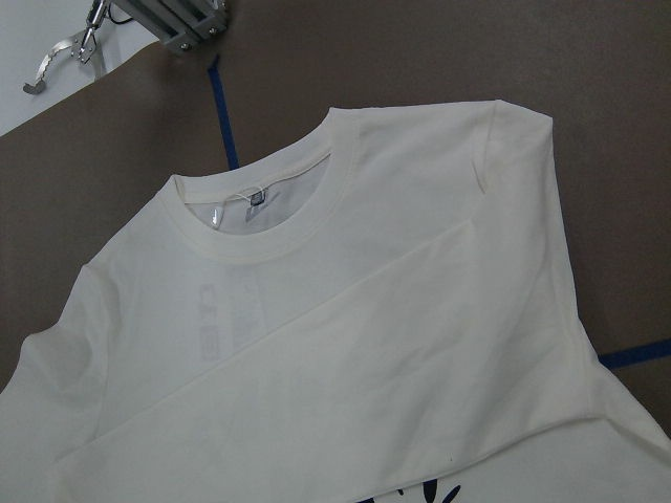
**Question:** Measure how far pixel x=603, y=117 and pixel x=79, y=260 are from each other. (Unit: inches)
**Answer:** 19 in

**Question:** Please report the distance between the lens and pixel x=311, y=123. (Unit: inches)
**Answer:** 16 in

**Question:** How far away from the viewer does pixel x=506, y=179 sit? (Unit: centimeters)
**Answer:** 34 cm

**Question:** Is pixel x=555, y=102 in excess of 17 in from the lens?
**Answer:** no

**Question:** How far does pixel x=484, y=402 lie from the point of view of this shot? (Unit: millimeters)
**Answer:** 331 mm

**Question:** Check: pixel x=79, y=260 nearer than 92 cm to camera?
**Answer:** yes

